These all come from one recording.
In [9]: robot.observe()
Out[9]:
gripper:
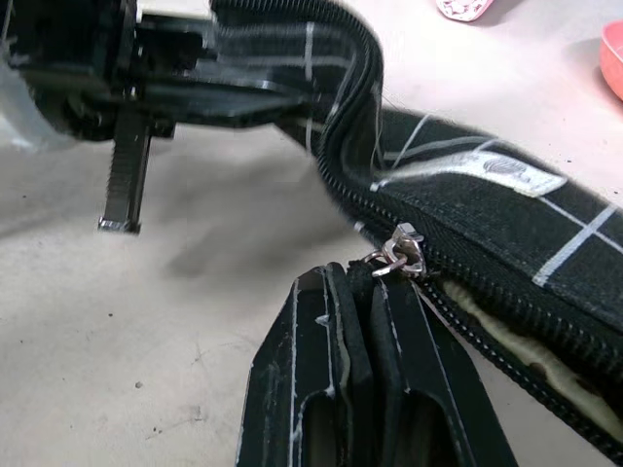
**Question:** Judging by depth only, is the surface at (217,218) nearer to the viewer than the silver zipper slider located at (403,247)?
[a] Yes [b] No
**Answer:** [b]

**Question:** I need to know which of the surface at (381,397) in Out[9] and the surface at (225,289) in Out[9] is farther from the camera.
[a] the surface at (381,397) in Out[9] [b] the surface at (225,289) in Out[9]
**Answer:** [b]

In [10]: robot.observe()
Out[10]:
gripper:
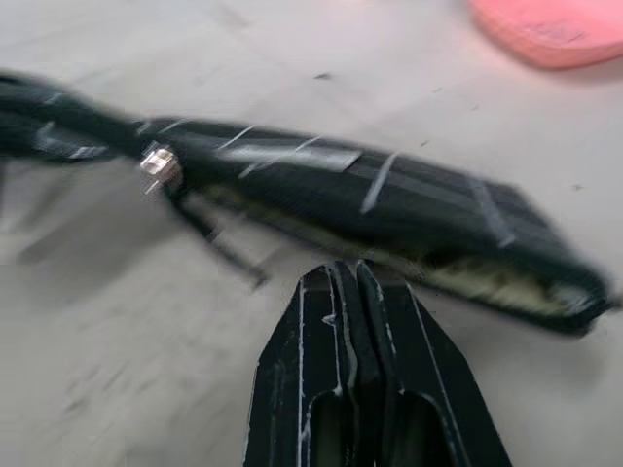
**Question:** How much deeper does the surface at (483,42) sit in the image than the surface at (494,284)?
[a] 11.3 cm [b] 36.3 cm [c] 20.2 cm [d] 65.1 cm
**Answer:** [c]

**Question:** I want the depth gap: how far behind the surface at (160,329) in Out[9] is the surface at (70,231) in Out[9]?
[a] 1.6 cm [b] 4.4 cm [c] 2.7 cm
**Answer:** [c]

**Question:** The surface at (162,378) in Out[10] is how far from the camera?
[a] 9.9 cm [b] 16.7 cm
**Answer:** [b]

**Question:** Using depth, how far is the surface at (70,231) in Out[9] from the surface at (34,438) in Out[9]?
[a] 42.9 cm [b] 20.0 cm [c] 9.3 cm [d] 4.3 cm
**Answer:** [c]

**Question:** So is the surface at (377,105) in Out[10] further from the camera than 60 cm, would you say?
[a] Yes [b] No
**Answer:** [b]

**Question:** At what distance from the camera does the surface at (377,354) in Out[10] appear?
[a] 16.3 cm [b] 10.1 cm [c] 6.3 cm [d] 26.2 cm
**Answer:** [c]

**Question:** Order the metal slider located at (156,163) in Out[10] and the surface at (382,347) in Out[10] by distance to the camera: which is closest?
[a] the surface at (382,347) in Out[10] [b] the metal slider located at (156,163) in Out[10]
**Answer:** [a]

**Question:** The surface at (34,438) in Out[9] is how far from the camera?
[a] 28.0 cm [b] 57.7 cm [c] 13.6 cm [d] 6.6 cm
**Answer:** [c]

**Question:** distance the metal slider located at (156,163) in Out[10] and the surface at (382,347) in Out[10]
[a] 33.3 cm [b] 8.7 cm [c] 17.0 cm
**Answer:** [b]

